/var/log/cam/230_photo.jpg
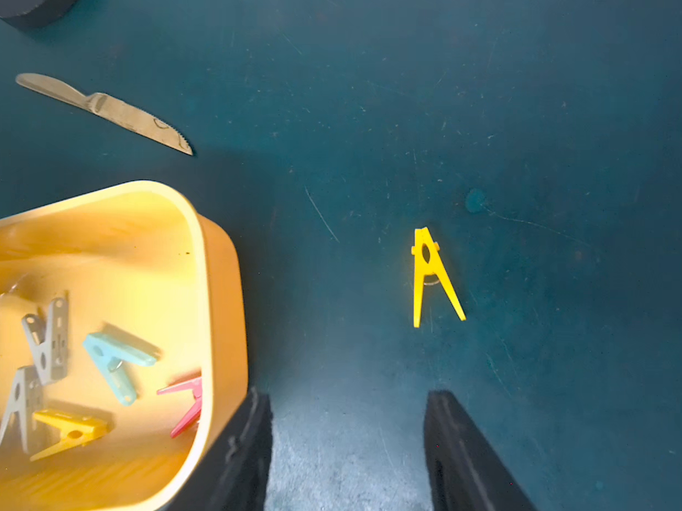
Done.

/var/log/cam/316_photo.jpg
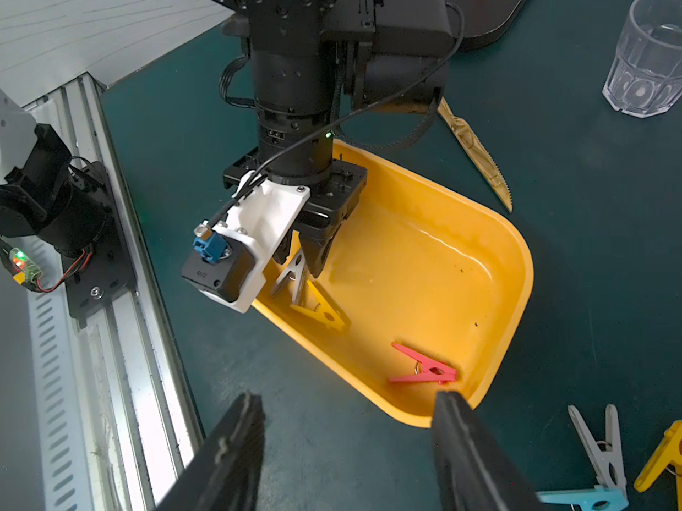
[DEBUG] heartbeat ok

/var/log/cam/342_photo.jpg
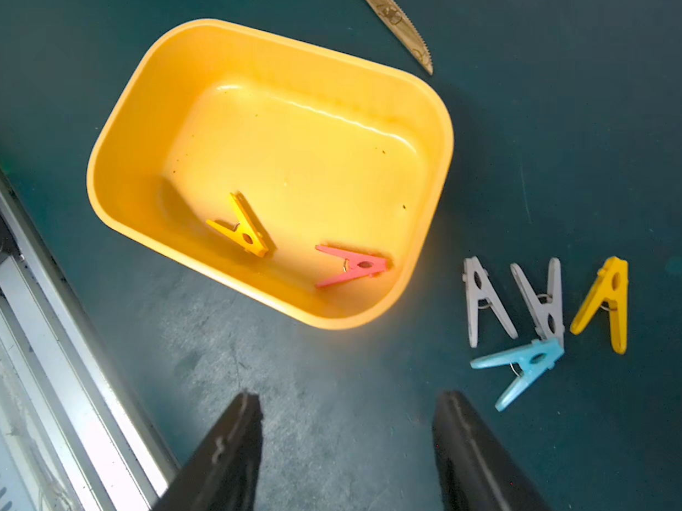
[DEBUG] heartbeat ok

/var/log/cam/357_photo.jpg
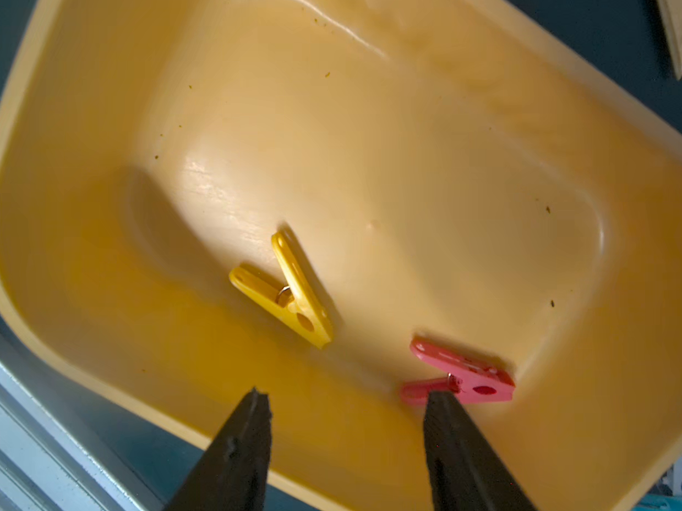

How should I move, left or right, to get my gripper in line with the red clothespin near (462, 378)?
right

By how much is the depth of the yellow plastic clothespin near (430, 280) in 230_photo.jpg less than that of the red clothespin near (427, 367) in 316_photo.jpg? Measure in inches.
2.9

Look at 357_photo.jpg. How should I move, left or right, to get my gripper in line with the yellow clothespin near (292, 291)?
left

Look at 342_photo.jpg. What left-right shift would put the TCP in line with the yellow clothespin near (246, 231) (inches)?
left by 3.0

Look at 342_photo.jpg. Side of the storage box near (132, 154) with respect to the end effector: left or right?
left

